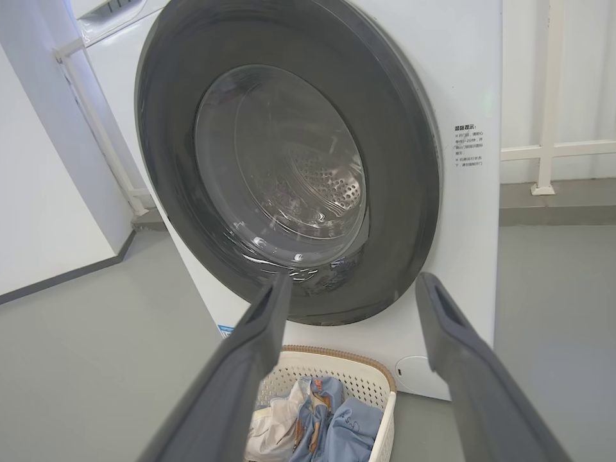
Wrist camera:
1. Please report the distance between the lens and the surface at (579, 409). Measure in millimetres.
Around 450 millimetres
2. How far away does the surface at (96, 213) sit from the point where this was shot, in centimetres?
Around 153.0 centimetres
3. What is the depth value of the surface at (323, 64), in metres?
Around 0.321 metres
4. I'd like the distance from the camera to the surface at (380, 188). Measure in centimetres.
Around 34.9 centimetres
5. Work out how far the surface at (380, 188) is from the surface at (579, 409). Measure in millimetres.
Around 499 millimetres
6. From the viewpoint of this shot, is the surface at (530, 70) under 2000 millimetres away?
Yes
